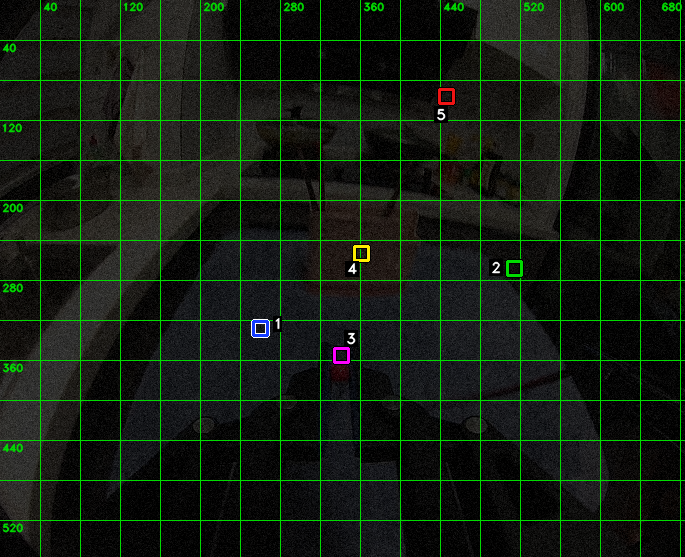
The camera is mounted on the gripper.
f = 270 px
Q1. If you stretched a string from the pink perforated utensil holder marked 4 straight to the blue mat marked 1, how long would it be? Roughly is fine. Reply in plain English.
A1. The real-world distance between the pink perforated utensil holder marked 4 and the blue mat marked 1 is approximately 193 mm.

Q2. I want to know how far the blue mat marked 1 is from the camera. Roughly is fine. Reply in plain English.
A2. The distance between the camera and the blue mat marked 1 comes out to 380 mm.

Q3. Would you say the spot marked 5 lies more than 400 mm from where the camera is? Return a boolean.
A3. True

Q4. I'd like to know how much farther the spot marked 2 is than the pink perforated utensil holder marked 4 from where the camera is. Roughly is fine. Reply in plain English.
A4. The depth offset of the spot marked 2 relative to the pink perforated utensil holder marked 4 is 569 mm.

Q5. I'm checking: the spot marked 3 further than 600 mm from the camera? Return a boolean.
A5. False

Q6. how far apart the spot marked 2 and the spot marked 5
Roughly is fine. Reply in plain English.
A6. The segment joining the spot marked 2 and the spot marked 5 has a length of 908 mm.

